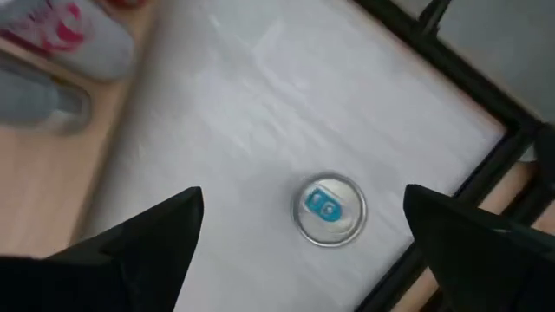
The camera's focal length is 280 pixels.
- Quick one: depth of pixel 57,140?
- From where the picture was taken, pixel 57,140 is about 28.5 centimeters away.
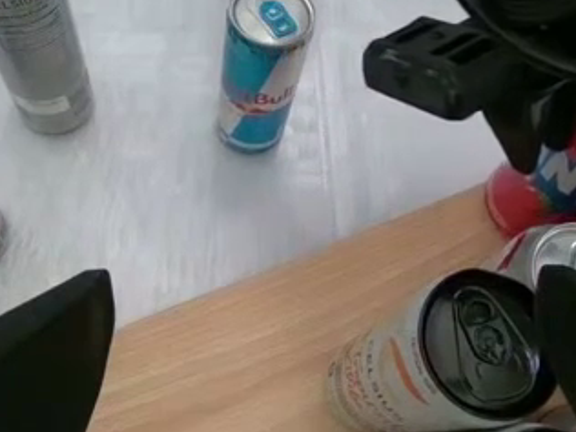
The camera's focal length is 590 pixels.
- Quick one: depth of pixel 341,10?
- From where the picture was taken, pixel 341,10 is about 52.8 centimeters away.
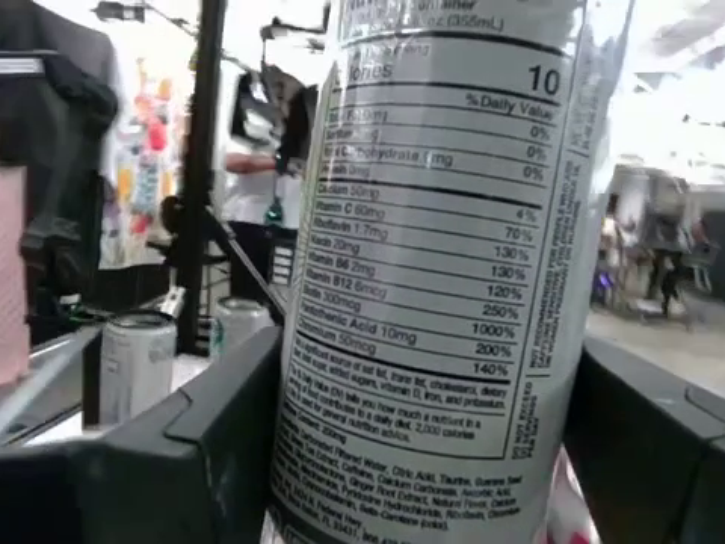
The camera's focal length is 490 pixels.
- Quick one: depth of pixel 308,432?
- From where the picture was taken, pixel 308,432 is about 7.4 centimeters away.
